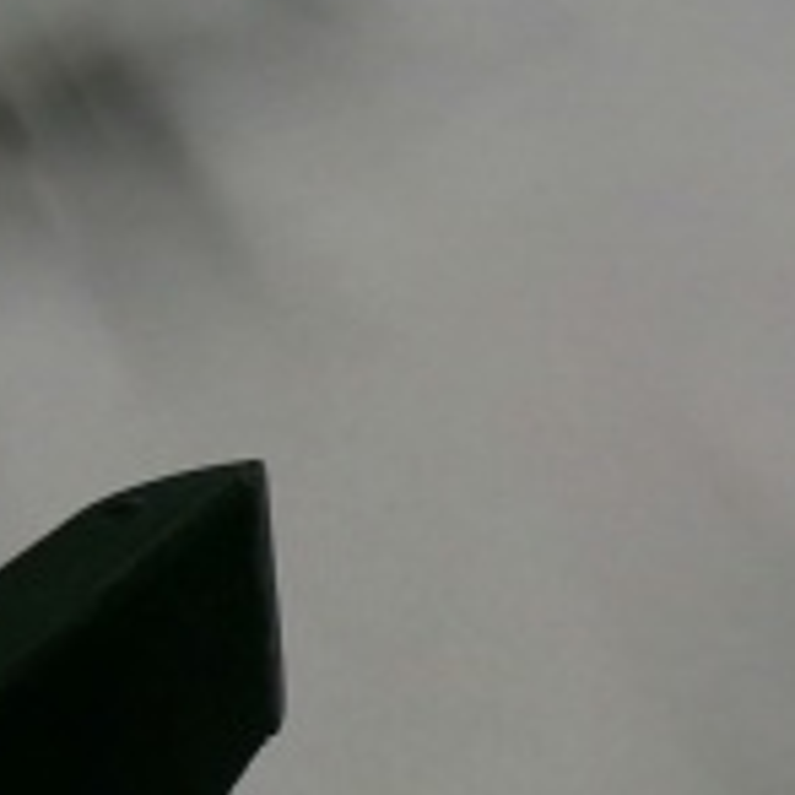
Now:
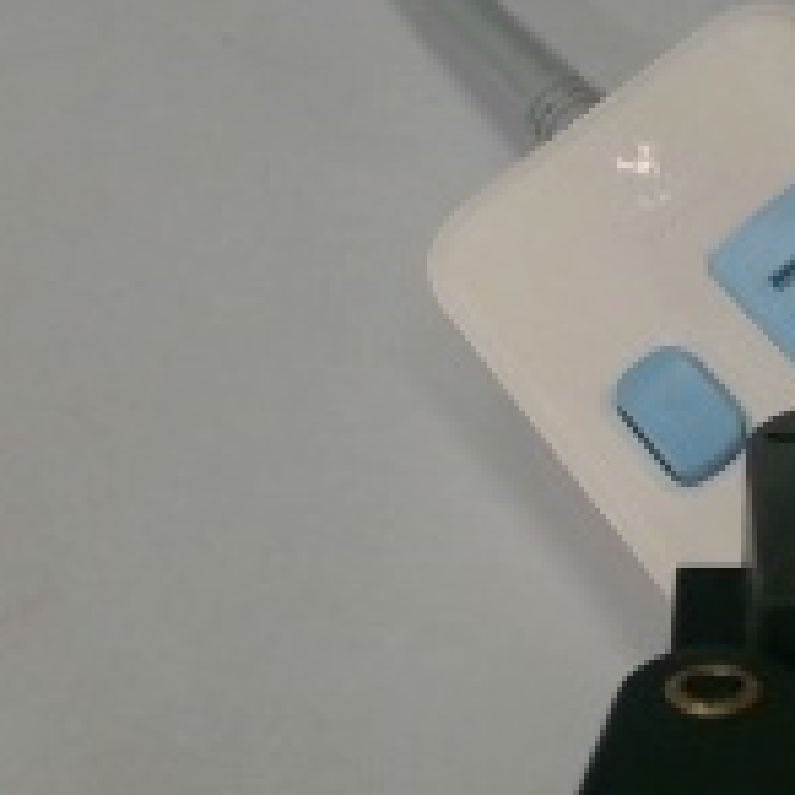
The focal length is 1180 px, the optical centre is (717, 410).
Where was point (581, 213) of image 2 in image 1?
out of view
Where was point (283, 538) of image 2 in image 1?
out of view
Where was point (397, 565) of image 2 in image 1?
out of view
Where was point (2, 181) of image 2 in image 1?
[758, 198]
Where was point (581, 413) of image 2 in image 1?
out of view
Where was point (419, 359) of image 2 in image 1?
out of view
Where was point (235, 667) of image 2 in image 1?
out of view
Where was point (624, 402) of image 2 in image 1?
out of view
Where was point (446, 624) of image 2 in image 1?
out of view
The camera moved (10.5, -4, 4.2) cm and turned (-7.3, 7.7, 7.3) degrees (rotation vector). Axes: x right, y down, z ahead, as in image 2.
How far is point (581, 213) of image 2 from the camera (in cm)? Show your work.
Same point in image 1: out of view, so can't triangulate
Depth by eye ≈ 16.8 cm
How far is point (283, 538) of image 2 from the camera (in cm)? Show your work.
Same point in image 1: out of view, so can't triangulate
Depth by eye ≈ 18.8 cm
